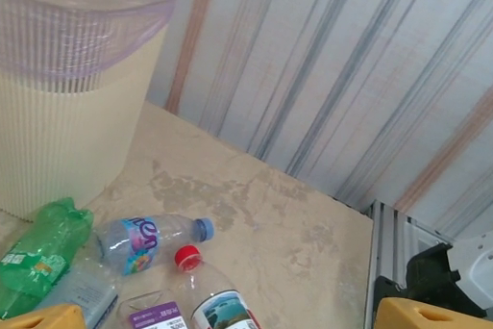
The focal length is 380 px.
**Question:** Which direction of camera yaw, left or right, would bring the green bottle at [26, 274] closer to the middle of the image?
**Answer:** Left

**Question:** Measuring x from the photo's centre, increasing to the left, is the green bottle at [26, 274]'s horizontal error positive or negative?
**Answer:** Positive

**Question:** Where should a robot be, right or left of the bin at [40, 47], to push it away from the side edge of the picture it's nearest?
**Answer:** Left

